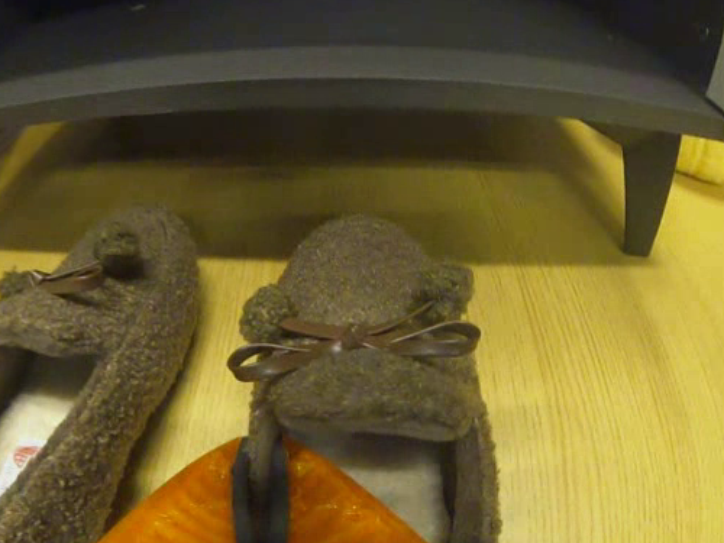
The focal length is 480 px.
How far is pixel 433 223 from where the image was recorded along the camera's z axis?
0.29m

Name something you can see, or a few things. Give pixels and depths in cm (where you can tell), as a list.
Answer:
- shoe cabinet (317, 70): 16.7 cm
- wooden table (679, 417)

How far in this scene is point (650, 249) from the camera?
0.27 m

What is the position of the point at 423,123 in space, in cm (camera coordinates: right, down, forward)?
(5.6, -13.9, 37.2)

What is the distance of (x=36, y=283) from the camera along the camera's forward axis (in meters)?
0.16

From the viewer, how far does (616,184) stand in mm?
333

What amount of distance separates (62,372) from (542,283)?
0.851ft

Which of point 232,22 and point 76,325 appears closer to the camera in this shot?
point 76,325

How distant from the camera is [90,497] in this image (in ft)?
0.39

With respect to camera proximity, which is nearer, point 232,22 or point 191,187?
point 232,22

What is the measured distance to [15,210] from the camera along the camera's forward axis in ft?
0.91

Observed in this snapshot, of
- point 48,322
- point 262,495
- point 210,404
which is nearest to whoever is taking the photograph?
point 262,495

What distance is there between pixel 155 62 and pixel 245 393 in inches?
7.05

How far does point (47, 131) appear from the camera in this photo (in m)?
0.36

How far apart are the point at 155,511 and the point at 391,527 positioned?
5.8 cm

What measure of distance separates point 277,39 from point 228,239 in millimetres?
134

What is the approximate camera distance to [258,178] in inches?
12.10

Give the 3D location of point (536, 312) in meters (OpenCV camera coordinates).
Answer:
(0.098, 0.025, 0.244)
